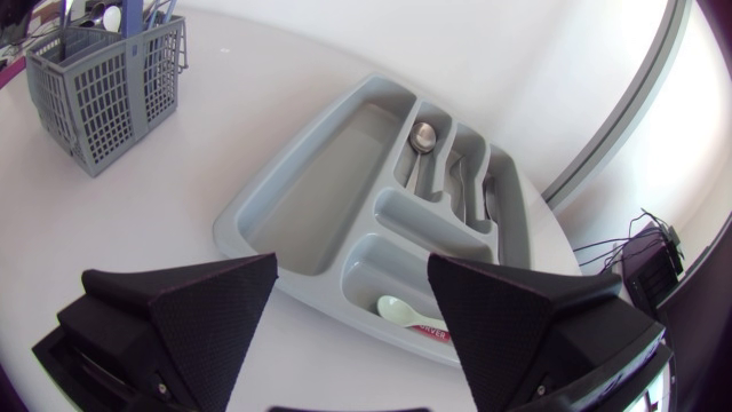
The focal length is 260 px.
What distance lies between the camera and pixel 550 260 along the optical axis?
33.6 centimetres

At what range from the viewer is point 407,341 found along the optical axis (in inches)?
5.81

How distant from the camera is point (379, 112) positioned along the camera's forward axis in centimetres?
41.5

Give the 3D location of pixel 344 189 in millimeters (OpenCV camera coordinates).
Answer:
(-11, -4, 267)

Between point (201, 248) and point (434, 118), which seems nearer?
point (201, 248)

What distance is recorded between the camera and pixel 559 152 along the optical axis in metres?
0.627

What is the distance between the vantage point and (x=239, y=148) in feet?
0.832

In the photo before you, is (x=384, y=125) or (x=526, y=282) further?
(x=384, y=125)

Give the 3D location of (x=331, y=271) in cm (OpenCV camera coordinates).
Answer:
(-1.6, 5.1, 16.3)

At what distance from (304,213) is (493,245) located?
18.3 cm

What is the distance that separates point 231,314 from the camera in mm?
68

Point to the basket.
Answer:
(109, 93)

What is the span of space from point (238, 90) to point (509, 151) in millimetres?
729

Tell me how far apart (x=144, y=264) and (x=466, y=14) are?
0.734m

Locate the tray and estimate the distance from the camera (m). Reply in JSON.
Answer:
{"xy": [326, 172], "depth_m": 0.274}

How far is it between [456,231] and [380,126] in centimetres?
21.6

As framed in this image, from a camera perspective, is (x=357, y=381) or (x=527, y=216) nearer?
(x=357, y=381)

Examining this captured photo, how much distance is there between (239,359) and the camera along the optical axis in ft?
0.228

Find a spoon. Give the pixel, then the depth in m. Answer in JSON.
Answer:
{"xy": [422, 136], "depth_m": 0.374}

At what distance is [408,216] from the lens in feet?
0.759
